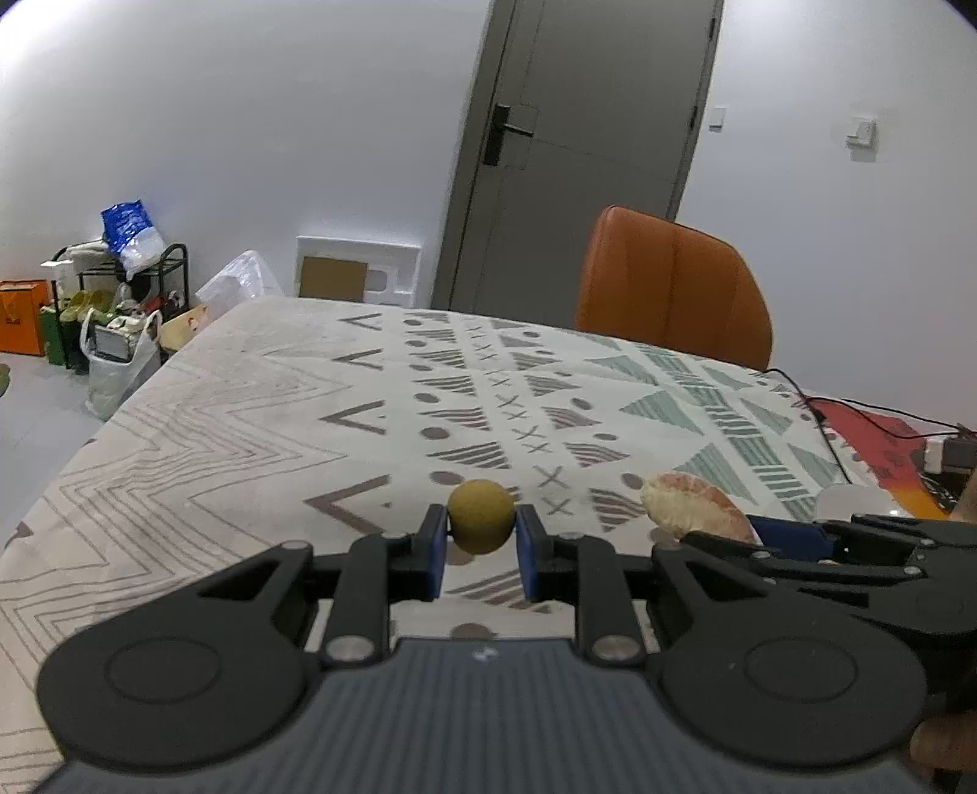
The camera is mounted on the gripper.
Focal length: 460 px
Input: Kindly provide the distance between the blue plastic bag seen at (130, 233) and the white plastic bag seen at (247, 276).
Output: 545 millimetres
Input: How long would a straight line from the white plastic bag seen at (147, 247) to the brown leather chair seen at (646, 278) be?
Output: 1609 millimetres
